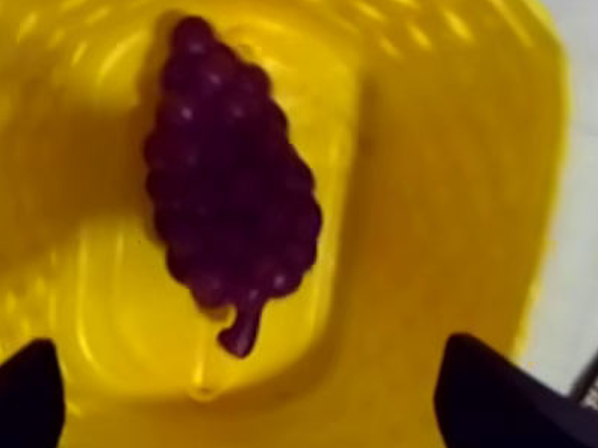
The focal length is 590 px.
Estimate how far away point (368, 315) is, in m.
0.265
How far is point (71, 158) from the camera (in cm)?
25.3
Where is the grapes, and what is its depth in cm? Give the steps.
Pixel: (229, 200)
Endpoints: (153, 215), (295, 151)
Size in pixels = √((295 − 153)² + (215 − 151)²) = 156 px
Physical size ≈ 6.7 cm
Distance = focal length × physical size / size in pixels = 590 × 6.7 / 156 = 25.3 cm
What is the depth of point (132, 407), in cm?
28.3
